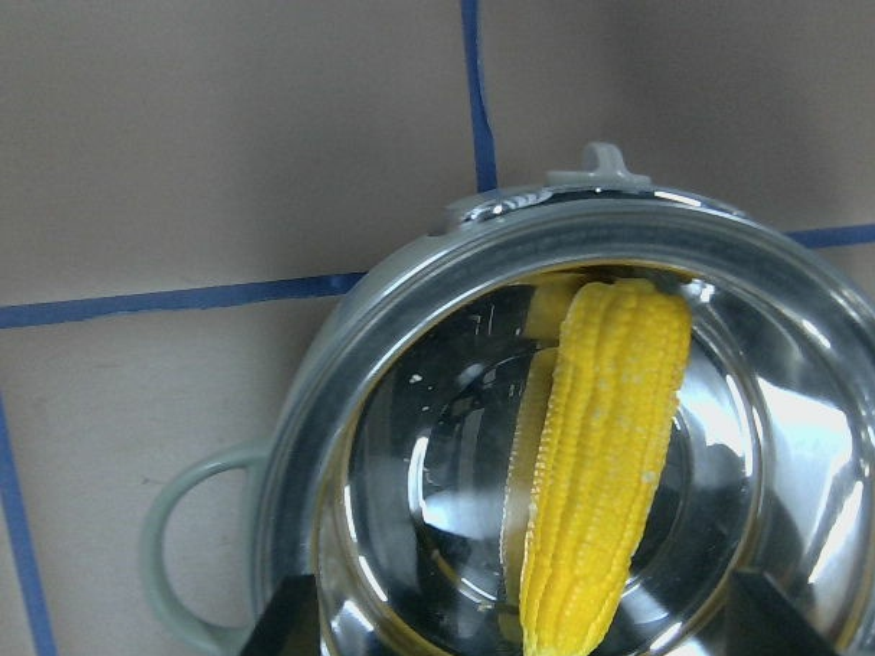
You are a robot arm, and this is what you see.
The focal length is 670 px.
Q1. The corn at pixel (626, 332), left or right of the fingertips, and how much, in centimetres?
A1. It's 5 centimetres right.

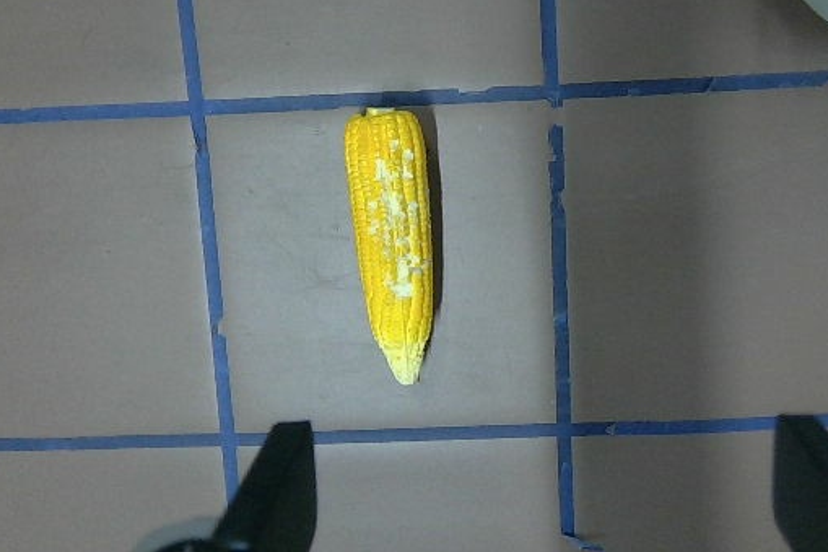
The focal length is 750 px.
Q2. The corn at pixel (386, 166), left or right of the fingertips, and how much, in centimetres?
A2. It's 7 centimetres left.

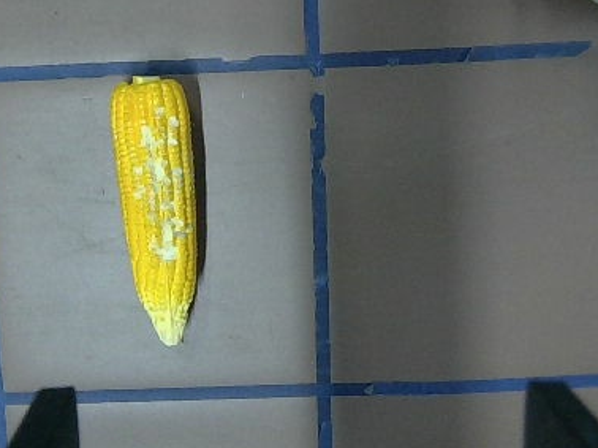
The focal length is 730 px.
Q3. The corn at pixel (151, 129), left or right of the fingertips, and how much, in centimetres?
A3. It's 7 centimetres left.

